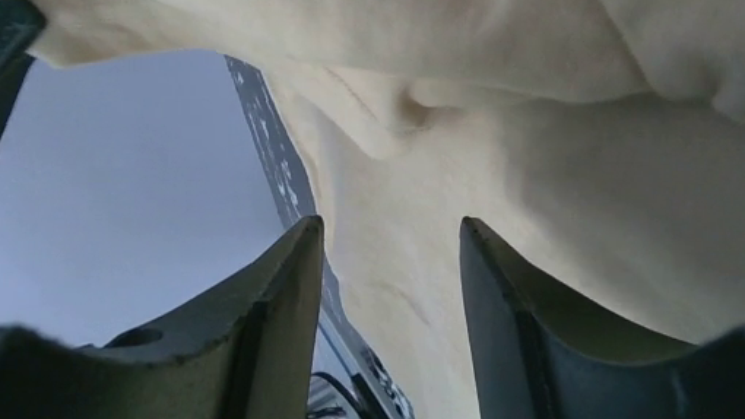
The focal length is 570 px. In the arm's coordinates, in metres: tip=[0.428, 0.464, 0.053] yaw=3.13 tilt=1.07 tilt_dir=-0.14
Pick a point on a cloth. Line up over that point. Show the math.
Cloth: pixel (558, 19)
Where the gripper would land: (495, 182)
Gap right in the image ≈ 0.020 m
Gap up in the image ≈ 0.064 m
Image right, in the arm's axes = (cos(yaw), sin(yaw)) = (cos(3.13), sin(3.13)) = (-1.000, 0.012)
Image up, in the arm's axes = (-sin(yaw), cos(yaw)) = (-0.012, -1.000)
Move = gap right × image right + gap up × image up = 0.020 × (-1.000, 0.012) + 0.064 × (-0.012, -1.000) = (-0.021, -0.064) m
Target = tip + move = (0.428, 0.464) + (-0.021, -0.064) = (0.407, 0.400) m
Length of the move = √((-0.021)² + (-0.064)²) = 0.067 m
Already lined up (within 0.02 m)? 0.067 ≥ 0.02, so no
